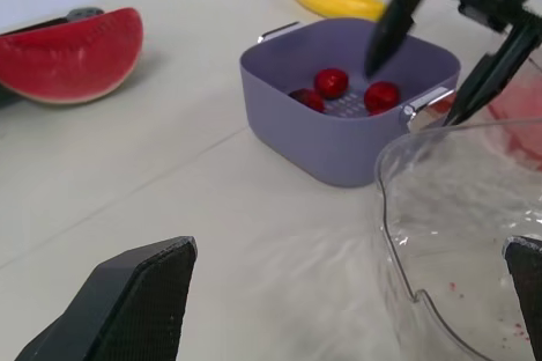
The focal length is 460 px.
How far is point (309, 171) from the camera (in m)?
0.341
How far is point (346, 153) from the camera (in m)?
0.313
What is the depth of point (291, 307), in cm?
26.1
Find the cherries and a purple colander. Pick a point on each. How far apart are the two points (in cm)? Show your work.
Cherries: pixel (331, 83), depth ≈ 41.3 cm
Purple colander: pixel (321, 137), depth ≈ 31.2 cm
Difference across the image ≈ 6.7 cm
Depth difference = 41.3 - 31.2 = 10.1 cm
Total distance = sqrt(difference across the image^2 + depth difference^2) = sqrt(6.7^2 + 10.1^2) = 12.1 cm
